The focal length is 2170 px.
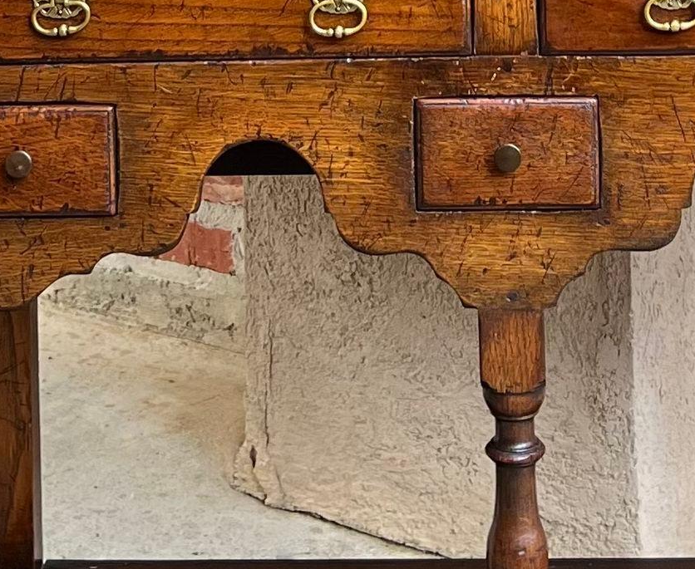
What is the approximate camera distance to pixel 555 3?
1913 millimetres

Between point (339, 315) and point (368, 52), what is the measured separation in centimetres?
104

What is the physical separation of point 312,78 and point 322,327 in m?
1.06

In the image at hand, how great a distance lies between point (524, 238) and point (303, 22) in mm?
274

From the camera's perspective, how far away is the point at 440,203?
195 centimetres

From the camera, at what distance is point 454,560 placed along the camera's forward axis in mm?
2558

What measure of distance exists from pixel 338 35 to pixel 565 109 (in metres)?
0.21

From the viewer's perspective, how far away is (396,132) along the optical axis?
195 centimetres

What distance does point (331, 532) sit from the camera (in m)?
3.05

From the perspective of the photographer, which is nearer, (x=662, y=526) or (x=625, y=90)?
(x=625, y=90)

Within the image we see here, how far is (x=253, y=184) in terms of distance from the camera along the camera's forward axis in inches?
119

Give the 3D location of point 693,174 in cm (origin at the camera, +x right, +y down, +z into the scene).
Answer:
(31, -10, 194)

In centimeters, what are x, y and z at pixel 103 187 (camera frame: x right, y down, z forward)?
(-22, -9, 197)

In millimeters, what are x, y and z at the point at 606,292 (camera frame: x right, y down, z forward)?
(324, 10, 2698)

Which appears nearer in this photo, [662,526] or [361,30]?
[361,30]

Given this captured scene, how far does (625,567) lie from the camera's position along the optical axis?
2.50m

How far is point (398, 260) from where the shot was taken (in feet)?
9.44

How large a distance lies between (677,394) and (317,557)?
21.0 inches

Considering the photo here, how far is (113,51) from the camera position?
1963 mm

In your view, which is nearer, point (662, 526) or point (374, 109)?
point (374, 109)
